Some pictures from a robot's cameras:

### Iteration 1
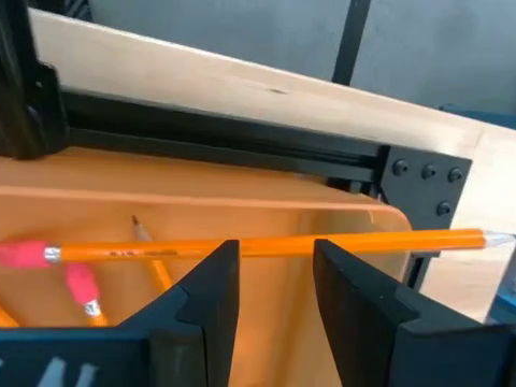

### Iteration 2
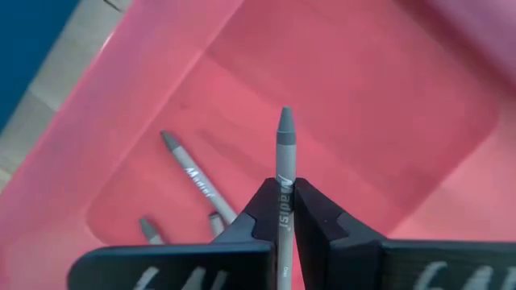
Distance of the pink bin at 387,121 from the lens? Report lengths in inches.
6.5 inches

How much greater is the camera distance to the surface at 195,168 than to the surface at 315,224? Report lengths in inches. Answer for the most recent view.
3.8 inches

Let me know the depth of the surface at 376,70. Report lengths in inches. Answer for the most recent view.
6.3 inches

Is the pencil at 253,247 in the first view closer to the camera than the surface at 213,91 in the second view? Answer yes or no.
yes

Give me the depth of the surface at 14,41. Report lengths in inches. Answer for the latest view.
5.5 inches

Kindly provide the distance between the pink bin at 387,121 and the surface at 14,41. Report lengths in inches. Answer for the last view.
8.6 inches

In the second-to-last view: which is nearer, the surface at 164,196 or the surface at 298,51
the surface at 164,196

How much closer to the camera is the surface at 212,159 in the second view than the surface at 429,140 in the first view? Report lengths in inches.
1.7 inches

